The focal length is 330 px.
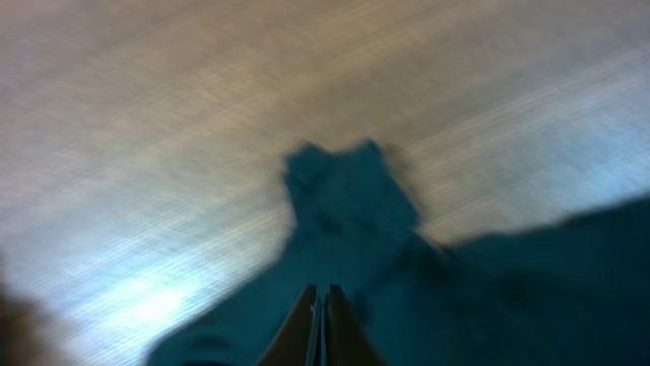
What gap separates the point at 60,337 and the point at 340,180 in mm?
166

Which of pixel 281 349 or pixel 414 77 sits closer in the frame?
pixel 281 349

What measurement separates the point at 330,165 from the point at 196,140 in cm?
7.8

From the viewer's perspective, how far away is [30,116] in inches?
7.90

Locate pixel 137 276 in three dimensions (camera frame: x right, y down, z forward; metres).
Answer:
(-0.099, 0.048, 0.172)

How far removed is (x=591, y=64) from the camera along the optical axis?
17.3 cm

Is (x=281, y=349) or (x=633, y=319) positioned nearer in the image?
(x=281, y=349)

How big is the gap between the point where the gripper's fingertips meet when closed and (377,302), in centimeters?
7.0

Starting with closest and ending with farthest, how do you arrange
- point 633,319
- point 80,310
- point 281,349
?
1. point 281,349
2. point 633,319
3. point 80,310

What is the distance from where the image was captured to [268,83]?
18.9 centimetres

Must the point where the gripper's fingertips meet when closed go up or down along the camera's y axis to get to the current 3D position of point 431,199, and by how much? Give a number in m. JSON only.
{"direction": "up", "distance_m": 0.026}

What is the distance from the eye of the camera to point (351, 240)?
16.4 centimetres

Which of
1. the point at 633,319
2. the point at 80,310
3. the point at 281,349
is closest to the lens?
the point at 281,349

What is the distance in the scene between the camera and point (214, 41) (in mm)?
199

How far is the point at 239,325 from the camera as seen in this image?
160 mm

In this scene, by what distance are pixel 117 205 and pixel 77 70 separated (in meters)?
0.10

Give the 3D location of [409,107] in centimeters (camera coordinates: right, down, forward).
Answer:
(4.5, -4.1, 17.7)

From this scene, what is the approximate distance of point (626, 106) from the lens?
0.17 m

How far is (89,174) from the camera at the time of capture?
18.8cm

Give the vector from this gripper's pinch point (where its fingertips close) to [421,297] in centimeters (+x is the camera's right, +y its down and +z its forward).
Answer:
(4.6, 2.0, 6.0)

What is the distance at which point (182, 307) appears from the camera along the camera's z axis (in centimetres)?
16.6

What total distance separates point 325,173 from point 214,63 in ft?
0.32

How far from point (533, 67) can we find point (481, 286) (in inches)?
4.68

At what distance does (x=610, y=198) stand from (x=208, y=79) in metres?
0.22

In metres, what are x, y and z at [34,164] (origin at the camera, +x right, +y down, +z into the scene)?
(-0.173, -0.012, 0.193)

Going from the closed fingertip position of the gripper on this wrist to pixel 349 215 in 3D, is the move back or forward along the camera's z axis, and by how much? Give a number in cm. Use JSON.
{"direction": "forward", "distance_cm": 7.0}

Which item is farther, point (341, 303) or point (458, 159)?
point (458, 159)
